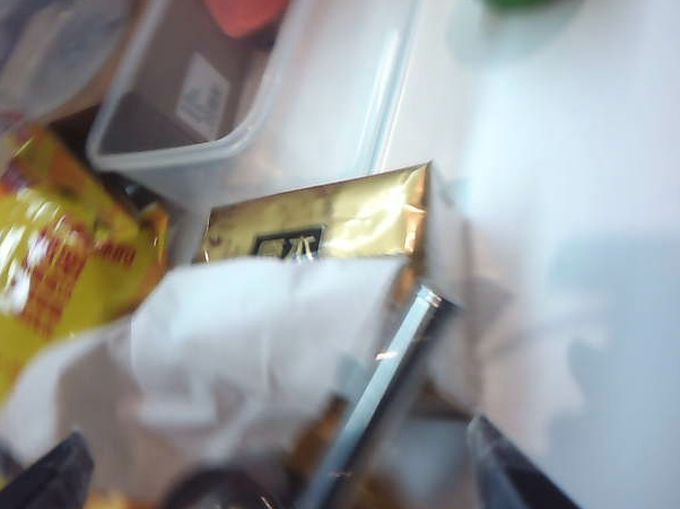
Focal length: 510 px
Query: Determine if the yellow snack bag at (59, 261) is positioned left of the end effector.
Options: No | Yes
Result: Yes
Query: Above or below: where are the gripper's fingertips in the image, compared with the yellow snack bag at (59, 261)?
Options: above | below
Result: below
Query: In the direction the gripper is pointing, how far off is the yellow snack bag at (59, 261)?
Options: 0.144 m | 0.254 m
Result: 0.144 m
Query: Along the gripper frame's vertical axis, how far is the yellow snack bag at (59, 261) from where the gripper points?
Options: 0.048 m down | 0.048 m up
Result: 0.048 m down
